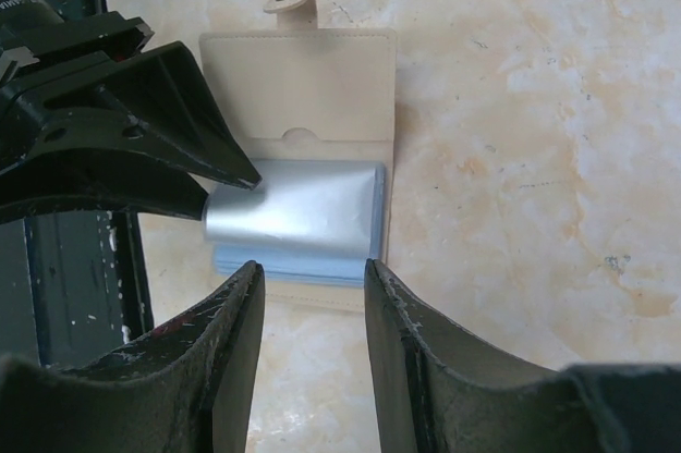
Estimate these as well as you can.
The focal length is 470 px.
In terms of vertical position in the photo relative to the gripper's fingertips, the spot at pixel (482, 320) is further down.
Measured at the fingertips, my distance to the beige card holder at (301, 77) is 13 centimetres.
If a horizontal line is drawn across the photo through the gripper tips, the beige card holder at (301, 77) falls above it.
